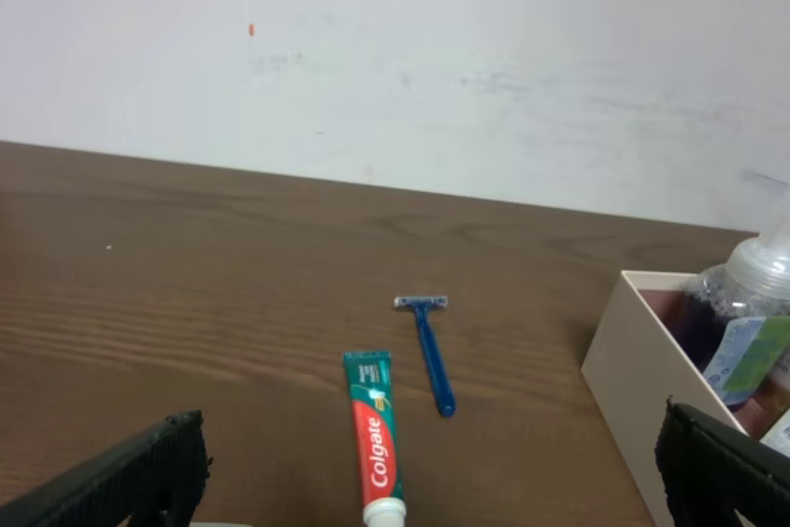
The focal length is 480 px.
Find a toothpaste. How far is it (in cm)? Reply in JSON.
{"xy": [366, 363], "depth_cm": 33.3}
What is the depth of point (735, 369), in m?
0.310
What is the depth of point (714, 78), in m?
0.538
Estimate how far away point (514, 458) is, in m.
0.291
